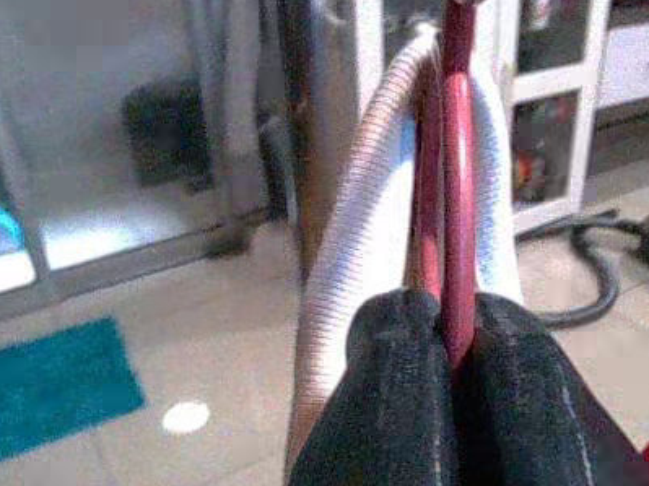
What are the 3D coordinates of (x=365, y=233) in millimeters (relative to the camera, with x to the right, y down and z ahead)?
(7, -2, 112)

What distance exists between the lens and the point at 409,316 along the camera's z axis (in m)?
0.084

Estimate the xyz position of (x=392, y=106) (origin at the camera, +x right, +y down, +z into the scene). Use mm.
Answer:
(12, -24, 119)

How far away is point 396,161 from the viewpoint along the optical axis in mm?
117

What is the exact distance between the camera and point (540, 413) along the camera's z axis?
0.063m

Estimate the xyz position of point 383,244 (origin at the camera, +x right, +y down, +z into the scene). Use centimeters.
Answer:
(1.0, 0.0, 11.1)

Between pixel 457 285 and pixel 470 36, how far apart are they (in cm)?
3.9

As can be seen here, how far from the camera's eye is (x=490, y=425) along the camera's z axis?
0.066 m

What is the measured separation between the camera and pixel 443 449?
2.35 inches

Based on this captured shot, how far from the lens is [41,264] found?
1427 millimetres

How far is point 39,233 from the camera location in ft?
4.719

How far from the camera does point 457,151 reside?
9.9 cm

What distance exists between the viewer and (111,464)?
1.068 meters
